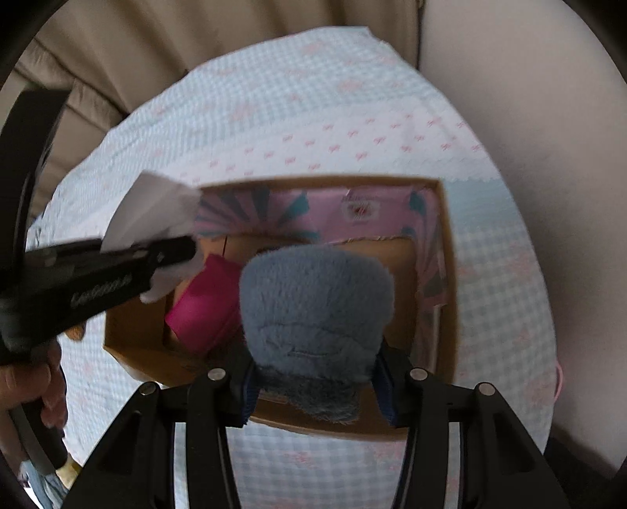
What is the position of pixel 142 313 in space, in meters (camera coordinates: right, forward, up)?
(-0.214, 0.242, -0.057)

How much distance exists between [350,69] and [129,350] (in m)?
0.568

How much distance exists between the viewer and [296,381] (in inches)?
3.41

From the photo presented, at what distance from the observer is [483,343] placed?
202 mm

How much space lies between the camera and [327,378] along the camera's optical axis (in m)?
0.085

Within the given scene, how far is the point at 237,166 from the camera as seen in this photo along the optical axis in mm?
332

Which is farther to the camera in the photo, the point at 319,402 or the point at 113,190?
the point at 113,190

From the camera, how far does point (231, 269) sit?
24.3 cm

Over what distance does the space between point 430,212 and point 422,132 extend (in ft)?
0.679

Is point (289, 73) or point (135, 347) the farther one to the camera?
point (289, 73)

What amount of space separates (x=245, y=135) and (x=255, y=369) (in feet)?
1.239

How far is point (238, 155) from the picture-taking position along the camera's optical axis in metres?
0.339

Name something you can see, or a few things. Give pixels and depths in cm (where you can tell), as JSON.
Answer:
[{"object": "box", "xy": [447, 274], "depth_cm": 13.6}, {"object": "towel", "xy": [156, 215]}, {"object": "fluffy blue-grey plush", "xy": [317, 313], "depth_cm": 8.5}]

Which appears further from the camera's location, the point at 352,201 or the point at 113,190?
the point at 113,190

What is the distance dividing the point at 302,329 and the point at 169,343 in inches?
10.91

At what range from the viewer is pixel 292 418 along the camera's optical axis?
0.133 meters

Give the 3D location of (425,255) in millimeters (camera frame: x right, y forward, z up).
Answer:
(95, 191, 11)

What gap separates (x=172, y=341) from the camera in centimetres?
27.2
